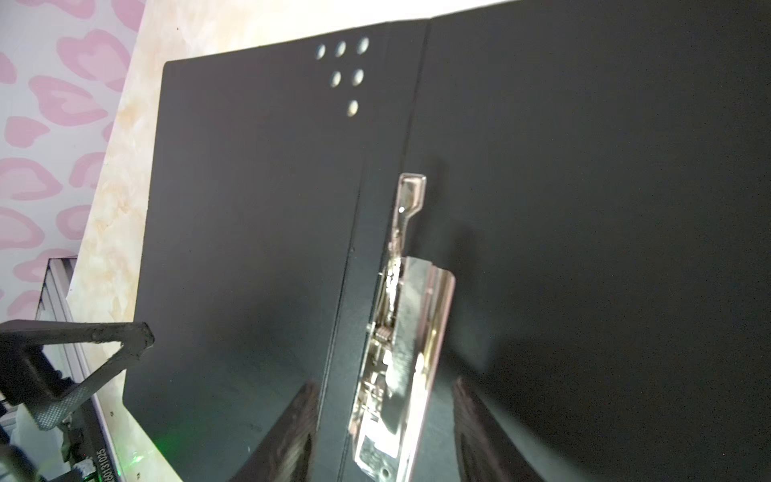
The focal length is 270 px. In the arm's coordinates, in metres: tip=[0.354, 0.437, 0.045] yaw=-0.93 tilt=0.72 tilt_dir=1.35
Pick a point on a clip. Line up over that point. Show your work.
Clip: pixel (413, 312)
Where the gripper would land: (409, 370)
Offset right in the picture ≈ 0.002 m
Offset up in the picture ≈ 0.022 m
Picture right, in the arm's axes = (cos(yaw), sin(yaw)) = (cos(-0.93), sin(-0.93)) = (0.598, -0.802)
Picture up, in the arm's axes = (-sin(yaw), cos(yaw)) = (0.802, 0.598)
Move = offset right · picture right + offset up · picture up = 0.002 · (0.598, -0.802) + 0.022 · (0.802, 0.598) = (0.019, 0.012) m
Goal = tip + move = (0.354, 0.437) + (0.019, 0.012) = (0.373, 0.449) m
Distance to move = √(0.019² + 0.012²) = 0.022 m
Lined up already (within 0.02 m)? 0.022 ≥ 0.02, so no
